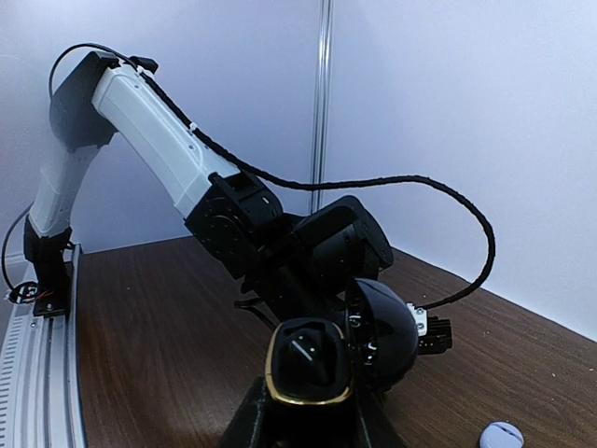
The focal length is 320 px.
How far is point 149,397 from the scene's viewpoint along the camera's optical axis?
0.967ft

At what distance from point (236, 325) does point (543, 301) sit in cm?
57.6

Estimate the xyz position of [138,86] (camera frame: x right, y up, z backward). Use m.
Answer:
(-0.162, 0.133, -0.263)

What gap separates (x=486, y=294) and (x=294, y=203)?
2.107ft

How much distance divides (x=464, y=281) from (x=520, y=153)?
11.41 inches

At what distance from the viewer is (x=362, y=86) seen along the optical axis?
819 millimetres

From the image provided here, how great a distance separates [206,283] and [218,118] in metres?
0.451

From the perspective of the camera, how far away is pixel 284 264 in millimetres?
271

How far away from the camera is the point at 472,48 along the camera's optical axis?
0.539 metres

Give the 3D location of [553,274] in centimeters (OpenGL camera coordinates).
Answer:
(48.0, -10.1, -46.7)

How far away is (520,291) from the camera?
527mm

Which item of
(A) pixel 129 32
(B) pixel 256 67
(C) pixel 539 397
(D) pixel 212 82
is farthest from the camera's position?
(B) pixel 256 67

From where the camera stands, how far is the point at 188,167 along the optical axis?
259 millimetres

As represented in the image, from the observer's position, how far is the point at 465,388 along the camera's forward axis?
32.8cm

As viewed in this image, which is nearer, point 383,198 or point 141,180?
point 141,180

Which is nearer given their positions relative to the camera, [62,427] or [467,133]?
[62,427]

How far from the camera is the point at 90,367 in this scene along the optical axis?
31.5 centimetres

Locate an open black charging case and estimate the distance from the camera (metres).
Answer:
[311,362], 0.072 metres
